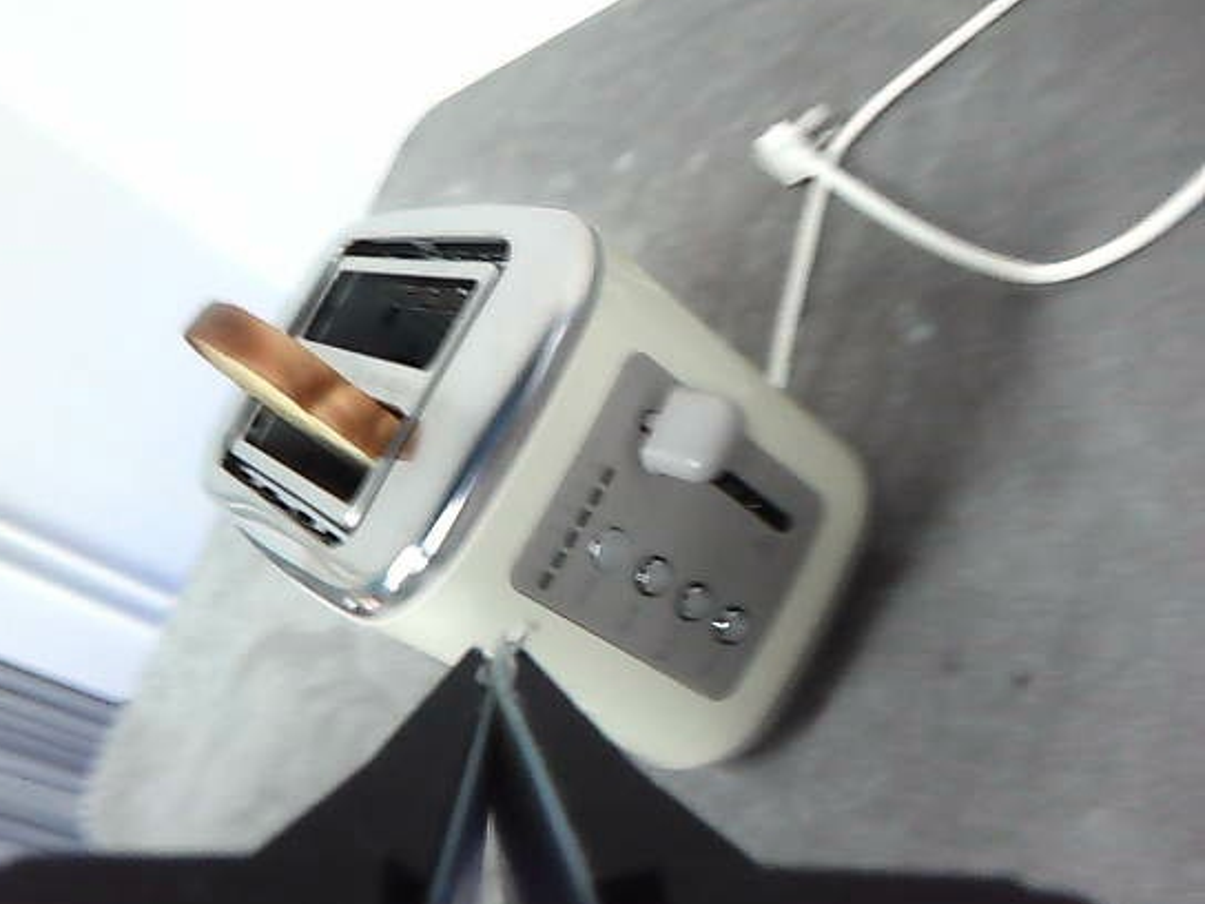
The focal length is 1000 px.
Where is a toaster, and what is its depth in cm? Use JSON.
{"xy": [596, 497], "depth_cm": 30.8}
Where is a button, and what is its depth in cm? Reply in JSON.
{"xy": [656, 574], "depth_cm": 32.6}
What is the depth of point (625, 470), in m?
0.31
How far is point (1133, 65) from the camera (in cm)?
41.2
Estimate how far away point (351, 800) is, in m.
0.09
